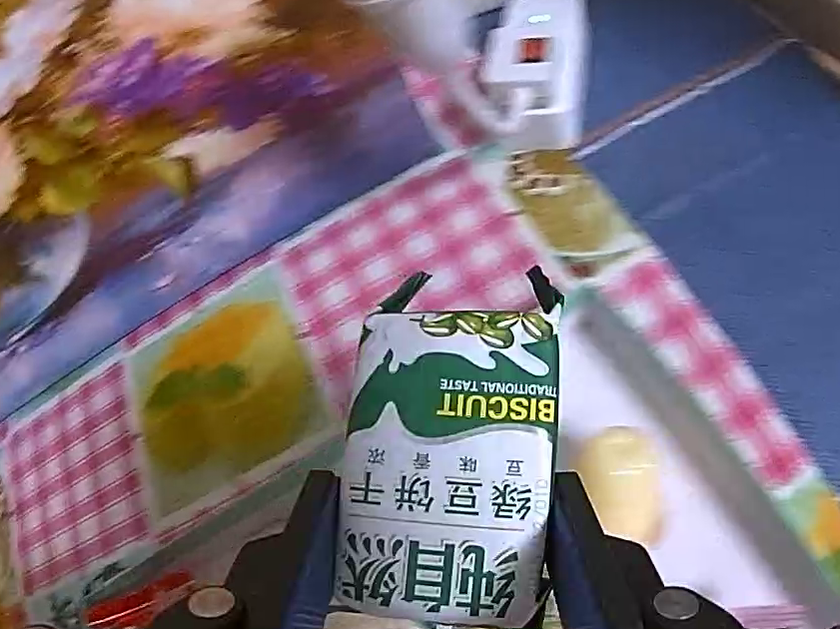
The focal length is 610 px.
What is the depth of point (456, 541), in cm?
10.6
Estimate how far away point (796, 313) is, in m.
0.244
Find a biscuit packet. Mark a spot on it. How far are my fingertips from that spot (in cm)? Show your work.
Where the fingertips would meet: at (439, 493), depth ≈ 12.9 cm
Biscuit packet: at (449, 452), depth ≈ 11.2 cm
Forward = object depth − fingertip depth = 11.2 − 12.9 = -1.7 cm
Right of the fingertips ≈ 0.2 cm
Down from the fingertips ≈ -1.3 cm
Straight-line distance = √(forward² + right² + down²) = √((-1.7)² + 0.2² + (-1.3)²) = 2.1 cm
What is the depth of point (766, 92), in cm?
30.5
